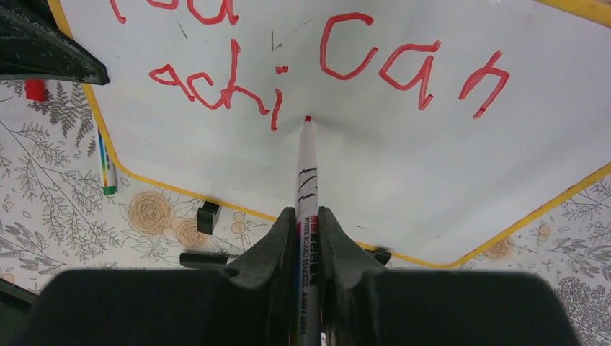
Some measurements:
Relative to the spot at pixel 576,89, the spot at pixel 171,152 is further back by 0.082 metres.
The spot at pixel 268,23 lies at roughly 0.140 metres from the camera.
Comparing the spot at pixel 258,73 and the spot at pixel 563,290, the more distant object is the spot at pixel 563,290.
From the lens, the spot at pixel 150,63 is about 0.167 metres away.
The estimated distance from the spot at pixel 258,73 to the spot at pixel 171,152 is 0.101 metres.
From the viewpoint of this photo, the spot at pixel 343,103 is 0.166 metres away.
